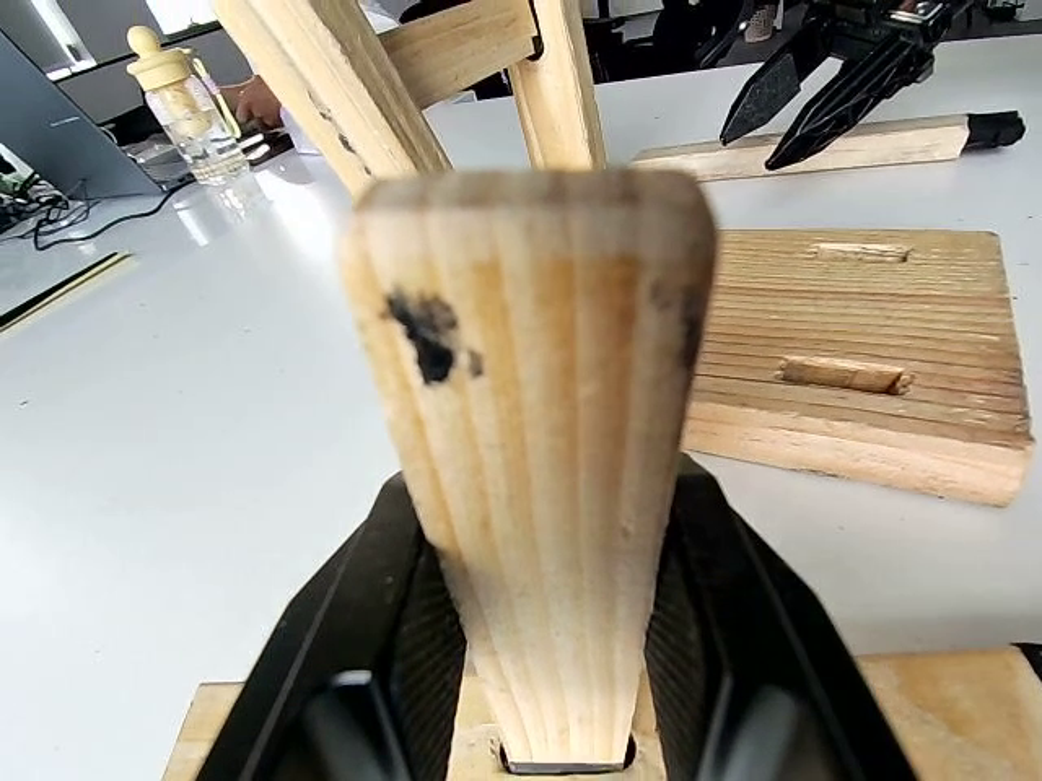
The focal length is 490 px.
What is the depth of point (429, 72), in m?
0.18
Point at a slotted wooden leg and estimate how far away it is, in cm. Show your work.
Pixel: (556, 82)
Edge pixels: (515, 93), (591, 80)
Apparent span = sqrt((591 - 515)^2 + (93 - 80)^2) = 77 px
Physical span ≈ 3.8 cm
Depth = focal length * physical span / apparent span = 490 * 3.8 / 77 = 24.2 cm
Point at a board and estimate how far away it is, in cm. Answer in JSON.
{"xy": [858, 358], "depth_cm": 16.9}
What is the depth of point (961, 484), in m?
0.15
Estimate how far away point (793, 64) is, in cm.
28.2
